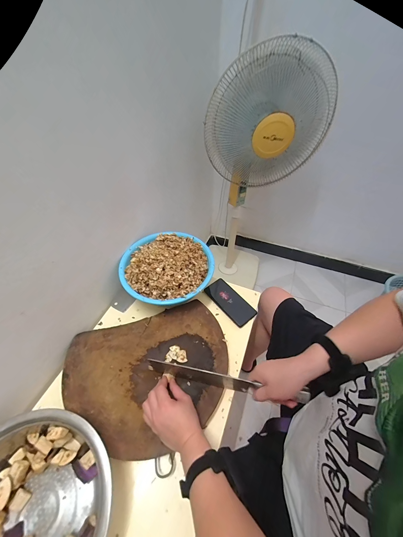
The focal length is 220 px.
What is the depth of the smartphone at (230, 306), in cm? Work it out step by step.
Edge pixels: (211, 283), (249, 321)
True size across the line of sight ~ 16.0 cm
Size in pixels = sqrt((249 - 211)**2 + (321 - 283)**2) = 54 px
Distance = focal length * true size / size in pixels = 220 * 16.0 / 54 = 65.2 cm
